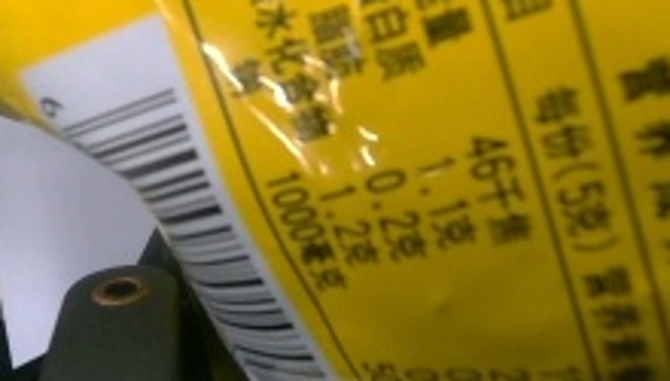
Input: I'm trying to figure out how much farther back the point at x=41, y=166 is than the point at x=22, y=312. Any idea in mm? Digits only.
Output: 32
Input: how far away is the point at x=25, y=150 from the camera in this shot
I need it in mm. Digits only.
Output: 242
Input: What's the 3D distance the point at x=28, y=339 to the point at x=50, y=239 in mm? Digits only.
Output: 34
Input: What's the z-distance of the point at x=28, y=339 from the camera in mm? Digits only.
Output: 198
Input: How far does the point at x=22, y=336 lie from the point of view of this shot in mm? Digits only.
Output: 199
